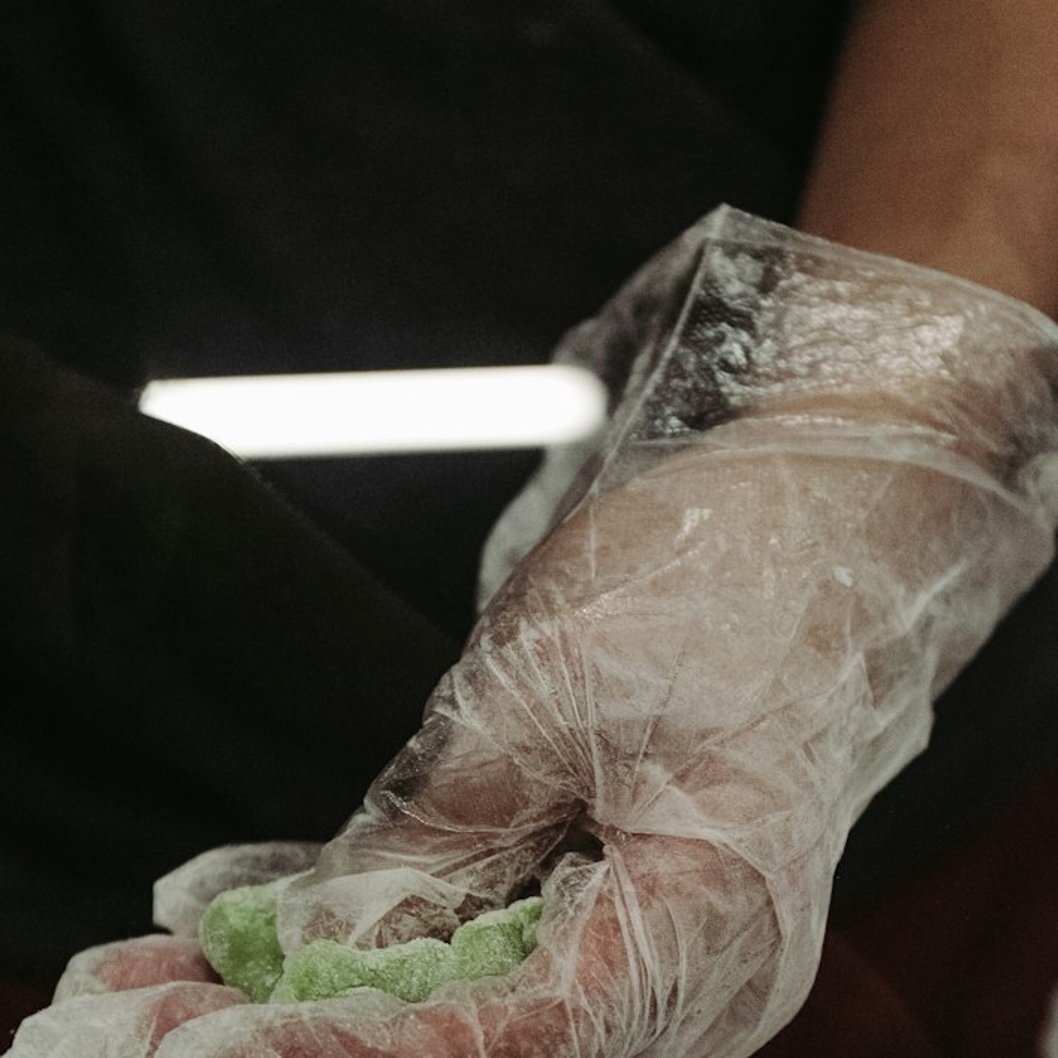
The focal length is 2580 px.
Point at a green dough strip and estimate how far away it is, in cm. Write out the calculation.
Pixel: (350, 965)
Edge pixels: (207, 952), (530, 952)
Span in pixels = 530 − 207 = 323 px
Physical span ≈ 5.2 cm
Depth = focal length × physical span ÷ span in pixels = 2580 × 5.2 ÷ 323 = 41.5 cm
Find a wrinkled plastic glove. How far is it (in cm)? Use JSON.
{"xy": [626, 731], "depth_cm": 42.8}
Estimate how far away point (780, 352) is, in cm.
46.1
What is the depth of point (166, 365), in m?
0.48
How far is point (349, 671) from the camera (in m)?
0.46
